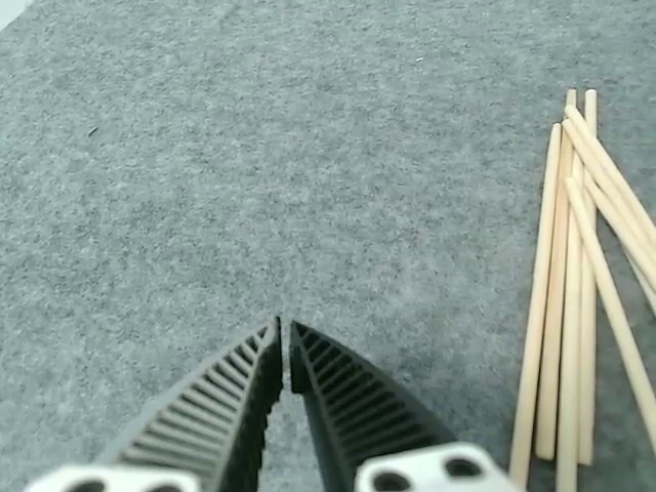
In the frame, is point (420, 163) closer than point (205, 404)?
No

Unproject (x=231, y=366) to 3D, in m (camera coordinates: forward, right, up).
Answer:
(0.105, -0.021, -0.026)

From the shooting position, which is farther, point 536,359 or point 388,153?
point 388,153

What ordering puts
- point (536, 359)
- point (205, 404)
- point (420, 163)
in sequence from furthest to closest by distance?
point (420, 163) > point (536, 359) > point (205, 404)

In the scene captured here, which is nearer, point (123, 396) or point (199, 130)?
point (123, 396)

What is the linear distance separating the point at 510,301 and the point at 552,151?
7.3 centimetres

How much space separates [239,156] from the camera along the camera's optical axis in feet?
0.778

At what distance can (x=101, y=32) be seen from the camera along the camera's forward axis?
1.032 ft

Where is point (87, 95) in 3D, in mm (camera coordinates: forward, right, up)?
(283, -145, 95)

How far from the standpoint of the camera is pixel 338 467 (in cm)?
8.1

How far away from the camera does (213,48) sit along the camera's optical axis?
284 millimetres

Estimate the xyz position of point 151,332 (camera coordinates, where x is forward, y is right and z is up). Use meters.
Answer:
(0.198, -0.074, -0.034)

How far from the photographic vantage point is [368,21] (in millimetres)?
271

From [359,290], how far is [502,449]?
0.247ft

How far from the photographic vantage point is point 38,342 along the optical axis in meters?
0.206

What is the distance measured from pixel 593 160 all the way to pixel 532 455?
0.120 m

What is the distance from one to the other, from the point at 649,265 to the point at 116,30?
33.4 centimetres

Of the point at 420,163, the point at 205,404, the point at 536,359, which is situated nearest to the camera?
the point at 205,404

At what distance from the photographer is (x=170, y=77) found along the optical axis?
0.279 metres

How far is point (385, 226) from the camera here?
0.202m

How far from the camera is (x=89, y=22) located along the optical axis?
1.062ft

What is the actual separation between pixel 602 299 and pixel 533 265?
0.026 metres

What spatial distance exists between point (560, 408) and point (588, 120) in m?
0.129
